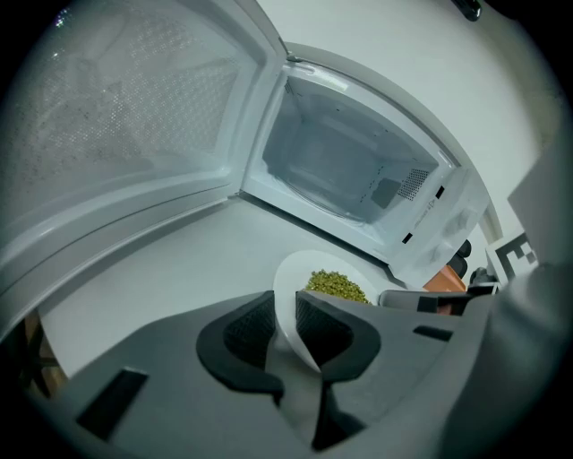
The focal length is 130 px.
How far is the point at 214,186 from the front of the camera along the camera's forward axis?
167mm

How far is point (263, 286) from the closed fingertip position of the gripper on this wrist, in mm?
34

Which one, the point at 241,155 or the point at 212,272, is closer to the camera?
the point at 212,272

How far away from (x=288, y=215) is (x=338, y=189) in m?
0.276

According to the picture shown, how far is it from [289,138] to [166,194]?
381mm

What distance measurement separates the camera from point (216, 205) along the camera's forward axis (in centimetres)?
19.5

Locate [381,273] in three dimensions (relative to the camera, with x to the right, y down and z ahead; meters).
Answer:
(0.197, 0.094, 0.237)

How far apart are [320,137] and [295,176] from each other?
0.510 ft

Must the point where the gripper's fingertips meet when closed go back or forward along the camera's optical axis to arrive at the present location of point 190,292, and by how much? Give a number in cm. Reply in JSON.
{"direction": "back", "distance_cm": 1.9}

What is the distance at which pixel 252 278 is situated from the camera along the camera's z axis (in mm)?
129

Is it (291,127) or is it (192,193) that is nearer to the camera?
(192,193)

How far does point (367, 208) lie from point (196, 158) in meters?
0.397

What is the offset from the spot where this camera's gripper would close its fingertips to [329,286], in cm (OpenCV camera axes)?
(4.2, 1.4, 3.5)

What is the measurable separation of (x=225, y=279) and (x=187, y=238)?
6.5 cm

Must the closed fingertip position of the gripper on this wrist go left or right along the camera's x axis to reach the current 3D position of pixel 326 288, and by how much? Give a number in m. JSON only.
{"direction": "right", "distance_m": 0.037}

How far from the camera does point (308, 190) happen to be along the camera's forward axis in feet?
1.013

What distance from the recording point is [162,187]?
9.9cm

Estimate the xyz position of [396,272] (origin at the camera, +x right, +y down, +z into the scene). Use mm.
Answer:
(211, 86, 211)

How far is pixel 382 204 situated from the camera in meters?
0.281

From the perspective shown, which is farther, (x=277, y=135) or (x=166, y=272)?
(x=277, y=135)

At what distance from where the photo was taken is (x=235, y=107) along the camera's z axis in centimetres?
12.5

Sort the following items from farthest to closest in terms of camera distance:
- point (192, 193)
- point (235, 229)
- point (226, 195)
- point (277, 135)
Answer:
point (277, 135), point (226, 195), point (235, 229), point (192, 193)

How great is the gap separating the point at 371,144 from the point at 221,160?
0.394 m

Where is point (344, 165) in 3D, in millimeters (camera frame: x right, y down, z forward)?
(192, -209, 406)

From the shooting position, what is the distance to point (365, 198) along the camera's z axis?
381 millimetres

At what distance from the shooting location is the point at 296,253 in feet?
0.535

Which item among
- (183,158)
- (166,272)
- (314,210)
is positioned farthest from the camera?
(314,210)
